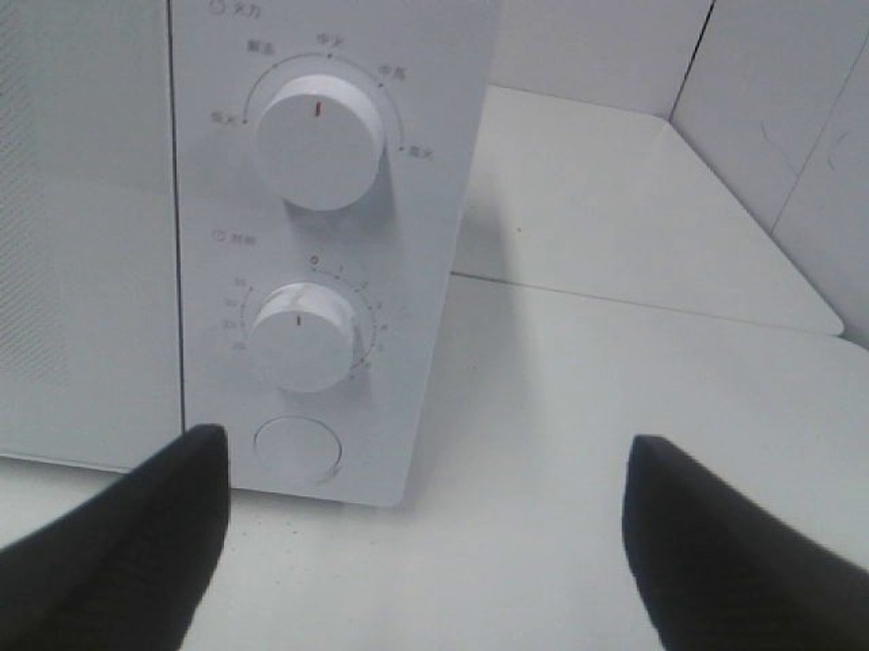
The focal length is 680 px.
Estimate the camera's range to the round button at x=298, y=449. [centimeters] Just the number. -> 27.1
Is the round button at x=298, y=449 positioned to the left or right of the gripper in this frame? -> left
